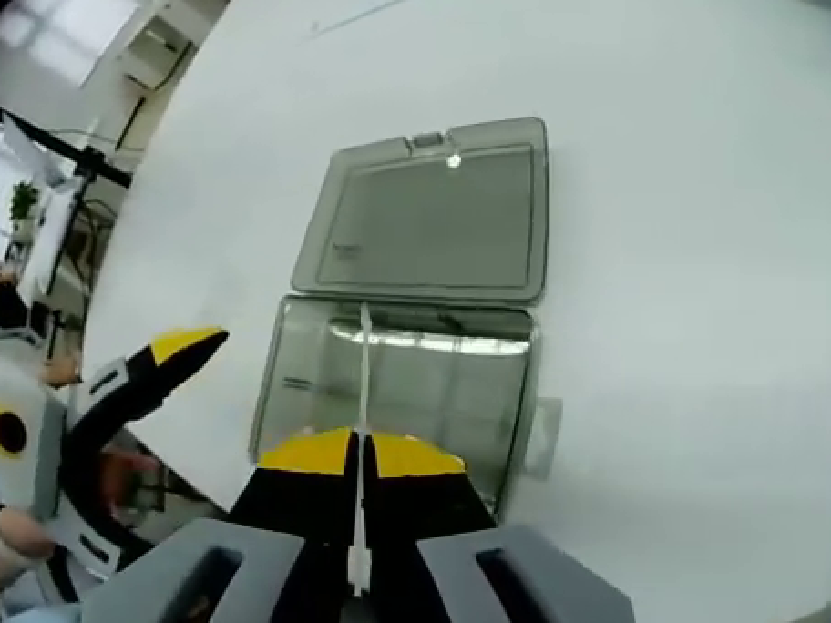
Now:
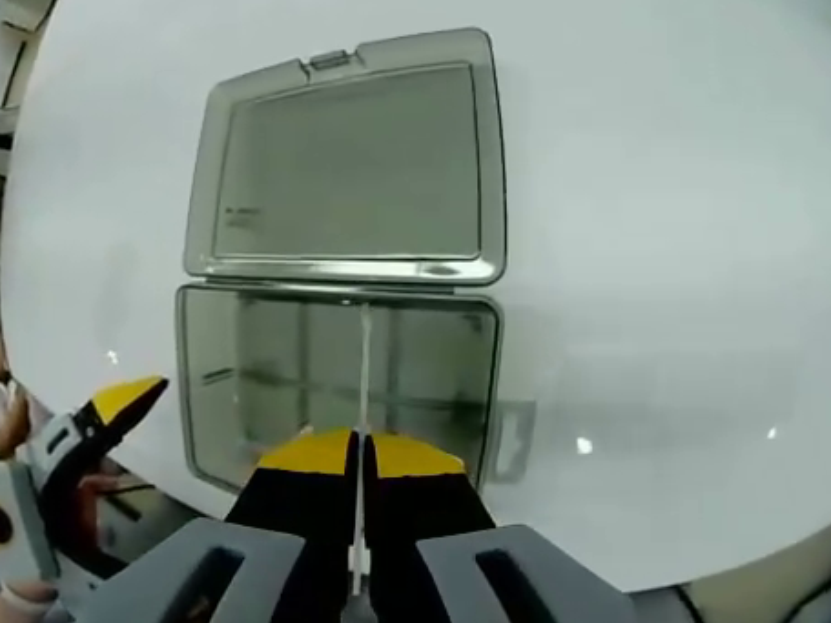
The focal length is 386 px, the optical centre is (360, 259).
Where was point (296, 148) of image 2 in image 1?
[395, 204]
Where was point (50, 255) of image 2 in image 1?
[153, 275]
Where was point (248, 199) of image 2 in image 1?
[353, 239]
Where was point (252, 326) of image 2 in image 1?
[335, 348]
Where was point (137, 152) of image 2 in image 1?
[258, 199]
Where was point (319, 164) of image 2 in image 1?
[412, 217]
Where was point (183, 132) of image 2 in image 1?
[302, 188]
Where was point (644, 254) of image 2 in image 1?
[667, 300]
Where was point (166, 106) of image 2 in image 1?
[289, 166]
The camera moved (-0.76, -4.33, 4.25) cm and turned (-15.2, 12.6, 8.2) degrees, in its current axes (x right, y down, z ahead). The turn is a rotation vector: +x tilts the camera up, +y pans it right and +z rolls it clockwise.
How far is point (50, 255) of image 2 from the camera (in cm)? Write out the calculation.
In image 1: (153, 275)
Lens distortion: too large to triangulate
Depth ≈ 35.8 cm
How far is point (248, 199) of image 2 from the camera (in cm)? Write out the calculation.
In image 1: (353, 239)
Lens distortion: small
Corrected for the turn = (353, 239) rotated by (15.2, -12.6, -8.2) degrees = (253, 138)
Shift in y = 138 - 199 = -61 px
Pixels from centre = 138 - 259 = -121 px
Depth = (focal length × move down - pixels from centre × move ahead) / shift = (386 × (-4.33) - (-121) × 4.25) / (-61) = (-1671.38 - (-514.25)) / (-61) = -1157.13 / (-61) = 19.0 cm
